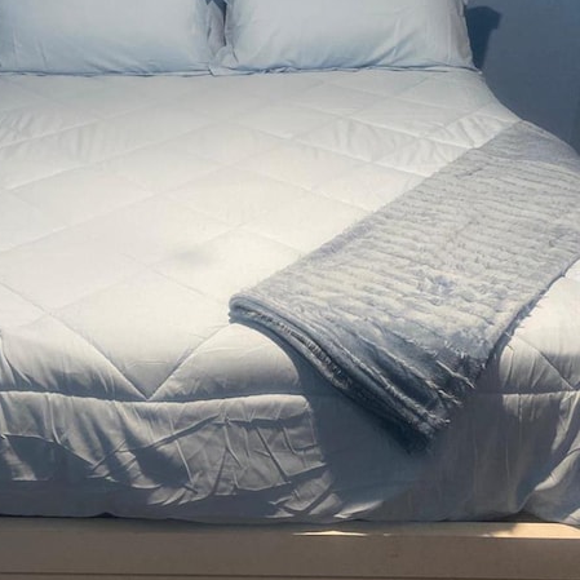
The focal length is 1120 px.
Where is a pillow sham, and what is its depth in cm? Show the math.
Position in the image: (345, 10)
Endpoints: (229, 13), (464, 8)
Span in pixels = √((464 - 229)² + (13 - 8)²) = 235 px
Real span ≈ 67.9 cm
Depth = focal length · real span / span in pixels = 1120 · 67.9 / 235 = 323.6 cm
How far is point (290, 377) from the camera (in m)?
2.062
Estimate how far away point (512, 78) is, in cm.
371.6
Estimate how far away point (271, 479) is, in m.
2.083
